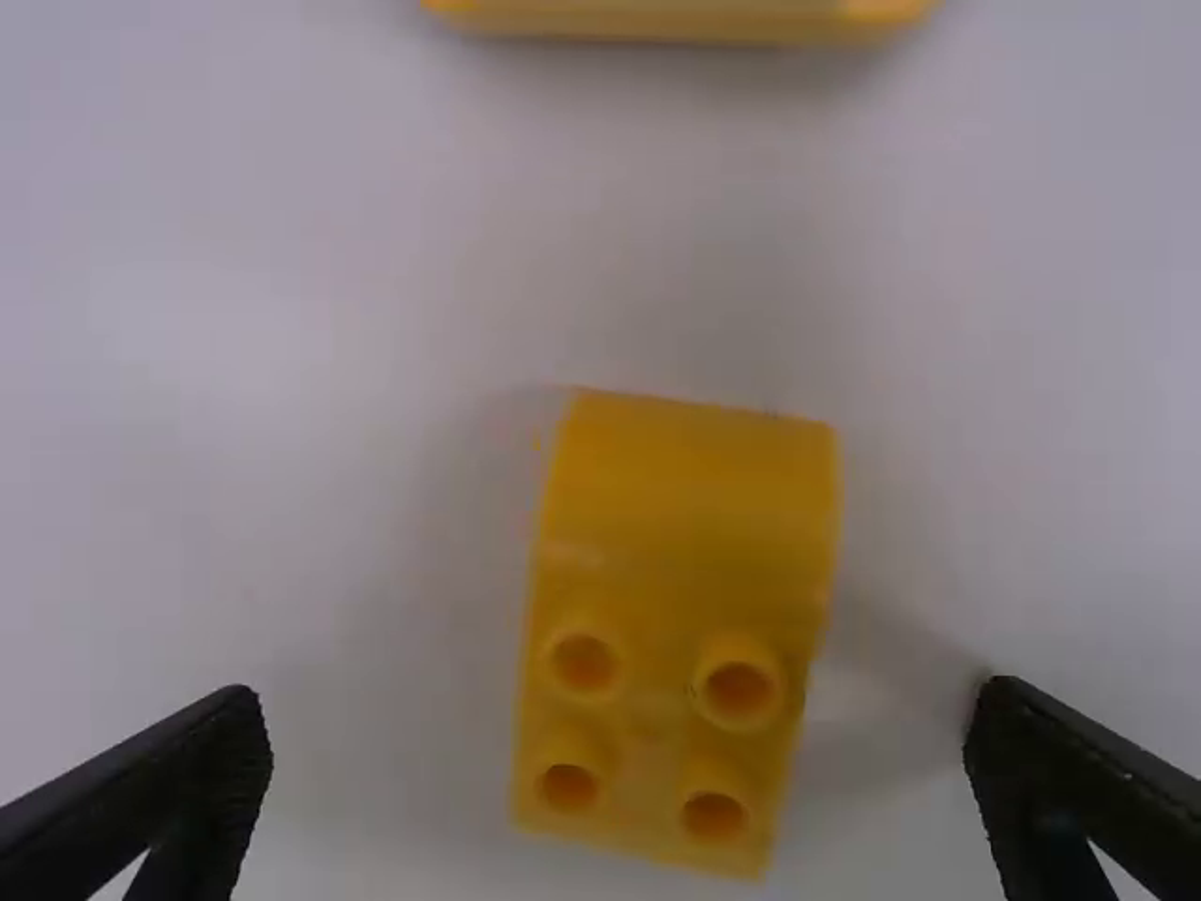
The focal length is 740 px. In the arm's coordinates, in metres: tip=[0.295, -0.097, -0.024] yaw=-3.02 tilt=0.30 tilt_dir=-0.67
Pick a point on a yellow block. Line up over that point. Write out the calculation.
Yellow block: at (680, 629)
Where the gripper would land: (620, 723)
Gap right in the picture ~ 0.010 m
Gap up in the picture ~ 0.021 m
Picture right, in the arm's axes = (cos(yaw), sin(yaw)) = (cos(-3.02), sin(-3.02)) = (-0.993, -0.121)
Picture up, in the arm's axes = (-sin(yaw), cos(yaw)) = (0.121, -0.993)
Move = gap right * picture right + gap up * picture up = 0.010 * (-0.993, -0.121) + 0.021 * (0.121, -0.993) = (-0.007, -0.022) m
Target = tip + move = (0.295, -0.097) + (-0.007, -0.022) = (0.288, -0.119) m
Length of the move = sqrt((-0.007)**2 + (-0.022)**2) = 0.023 m
Already lined up (within 0.02 m)? 0.023 >= 0.02, so no
